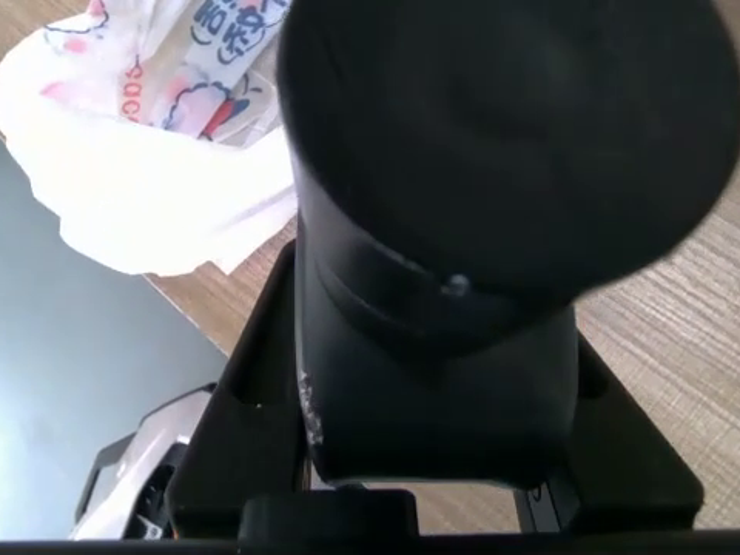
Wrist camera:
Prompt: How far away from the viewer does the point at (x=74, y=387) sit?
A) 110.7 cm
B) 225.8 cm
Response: A) 110.7 cm

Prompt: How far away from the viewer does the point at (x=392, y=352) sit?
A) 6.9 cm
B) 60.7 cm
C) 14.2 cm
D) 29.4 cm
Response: A) 6.9 cm

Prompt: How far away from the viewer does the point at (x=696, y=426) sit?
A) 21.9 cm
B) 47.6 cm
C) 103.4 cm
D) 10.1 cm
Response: A) 21.9 cm

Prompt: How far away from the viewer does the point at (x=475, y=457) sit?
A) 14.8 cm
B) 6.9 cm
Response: B) 6.9 cm

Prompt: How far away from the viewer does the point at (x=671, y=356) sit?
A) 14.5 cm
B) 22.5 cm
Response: B) 22.5 cm

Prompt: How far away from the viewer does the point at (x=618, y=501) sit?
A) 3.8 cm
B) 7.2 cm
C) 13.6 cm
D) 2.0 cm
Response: B) 7.2 cm

